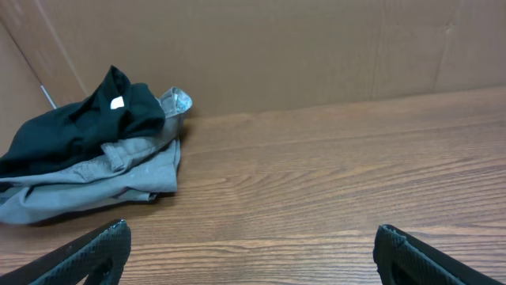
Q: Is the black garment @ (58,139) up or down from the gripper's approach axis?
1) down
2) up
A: 1) down
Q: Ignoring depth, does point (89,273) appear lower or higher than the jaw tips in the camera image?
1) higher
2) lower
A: 2) lower
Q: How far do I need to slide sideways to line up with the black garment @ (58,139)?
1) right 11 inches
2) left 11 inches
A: 2) left 11 inches
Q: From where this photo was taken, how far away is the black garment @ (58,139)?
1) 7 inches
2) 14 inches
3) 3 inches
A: 2) 14 inches
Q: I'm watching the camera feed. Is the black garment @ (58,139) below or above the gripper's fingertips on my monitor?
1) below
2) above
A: 2) above
